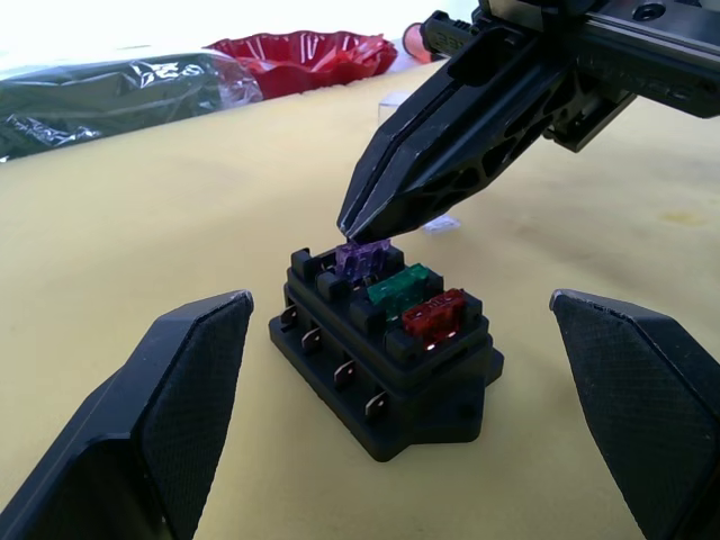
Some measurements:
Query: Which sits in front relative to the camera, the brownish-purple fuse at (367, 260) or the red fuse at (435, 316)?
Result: The red fuse.
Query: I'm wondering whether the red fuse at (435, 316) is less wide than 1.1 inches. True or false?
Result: True.
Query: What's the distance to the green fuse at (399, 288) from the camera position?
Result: 5.0 inches.
